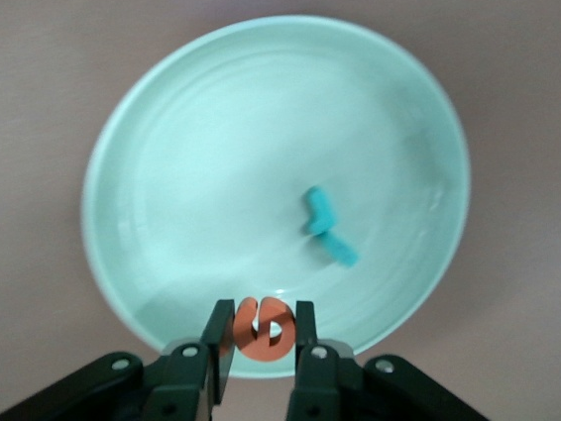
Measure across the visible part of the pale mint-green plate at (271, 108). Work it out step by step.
Actual size ≈ 19.3 cm
Edge pixels: (86, 180), (468, 186)
Size in the image = √((468 - 86)² + (186 - 180)²) = 382 px
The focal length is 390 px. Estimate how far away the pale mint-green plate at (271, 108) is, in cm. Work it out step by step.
Distance from the camera = focal length × actual size / size in the image = 390 × 19.3 / 382 = 19.7 cm
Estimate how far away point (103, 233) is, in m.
0.18
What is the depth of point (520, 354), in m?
0.31
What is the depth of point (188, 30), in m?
0.18
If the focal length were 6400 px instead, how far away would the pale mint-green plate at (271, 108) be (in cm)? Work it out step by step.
Distance from the camera = focal length × actual size / size in the image = 6400 × 19.3 / 382 = 323.4 cm
